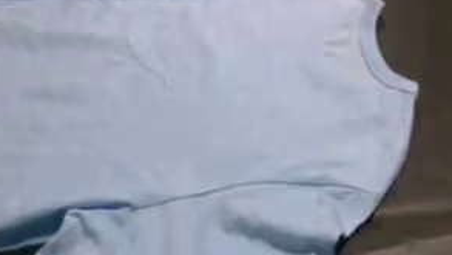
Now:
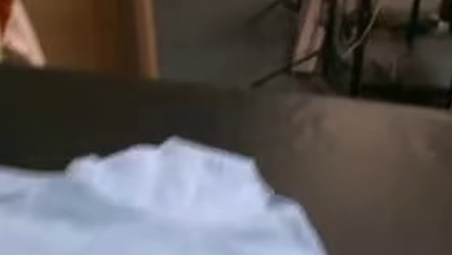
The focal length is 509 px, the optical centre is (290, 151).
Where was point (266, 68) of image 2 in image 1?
out of view
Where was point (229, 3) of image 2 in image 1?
out of view
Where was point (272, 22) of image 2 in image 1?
out of view
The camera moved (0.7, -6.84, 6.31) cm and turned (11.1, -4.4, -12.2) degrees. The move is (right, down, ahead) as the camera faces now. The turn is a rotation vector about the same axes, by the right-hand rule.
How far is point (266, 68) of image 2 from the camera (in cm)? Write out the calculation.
Match in image 1: out of view, so can't triangulate
Depth ≈ 285.6 cm
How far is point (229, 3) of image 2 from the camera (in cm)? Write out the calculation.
Match in image 1: out of view, so can't triangulate
Depth ≈ 381.1 cm
